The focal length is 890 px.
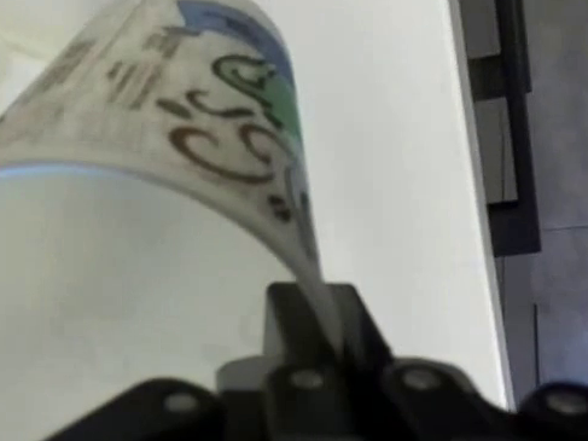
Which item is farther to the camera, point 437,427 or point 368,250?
point 368,250

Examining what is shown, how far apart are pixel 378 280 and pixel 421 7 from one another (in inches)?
5.30

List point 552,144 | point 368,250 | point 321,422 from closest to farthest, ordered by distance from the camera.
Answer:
point 321,422 → point 368,250 → point 552,144

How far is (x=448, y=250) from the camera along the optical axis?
424mm

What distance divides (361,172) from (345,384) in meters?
0.28

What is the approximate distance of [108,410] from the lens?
0.12m

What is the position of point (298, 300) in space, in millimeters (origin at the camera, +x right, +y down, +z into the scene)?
(1, 14, 160)

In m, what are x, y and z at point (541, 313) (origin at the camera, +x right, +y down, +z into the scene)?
(0.404, 0.157, 1.562)

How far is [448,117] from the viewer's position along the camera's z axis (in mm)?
389

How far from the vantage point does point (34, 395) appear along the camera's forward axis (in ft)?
0.67

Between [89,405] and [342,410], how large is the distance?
10.6 centimetres

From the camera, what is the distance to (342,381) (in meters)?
0.13

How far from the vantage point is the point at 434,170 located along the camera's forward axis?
40.3cm

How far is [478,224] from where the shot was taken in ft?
1.36

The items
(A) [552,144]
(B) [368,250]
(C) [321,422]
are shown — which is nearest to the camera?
(C) [321,422]

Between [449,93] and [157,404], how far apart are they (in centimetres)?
28.9

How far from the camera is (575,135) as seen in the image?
1398 millimetres

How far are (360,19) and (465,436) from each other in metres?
0.28

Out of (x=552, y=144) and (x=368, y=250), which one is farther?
(x=552, y=144)

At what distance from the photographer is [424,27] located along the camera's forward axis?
37.0 centimetres

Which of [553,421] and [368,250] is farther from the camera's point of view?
[368,250]

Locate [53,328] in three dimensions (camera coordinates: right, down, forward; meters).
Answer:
(-0.060, 0.027, 0.215)
